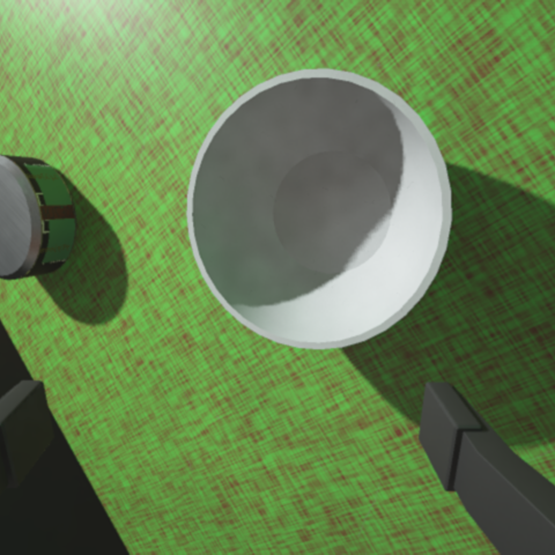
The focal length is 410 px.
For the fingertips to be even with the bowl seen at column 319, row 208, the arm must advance eleven centimetres.
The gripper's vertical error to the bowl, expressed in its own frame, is four centimetres up.
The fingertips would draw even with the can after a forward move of sixteen centimetres.
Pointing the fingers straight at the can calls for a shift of fifteen centimetres left and three centimetres up.
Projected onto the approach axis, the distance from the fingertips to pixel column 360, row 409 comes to nine centimetres.
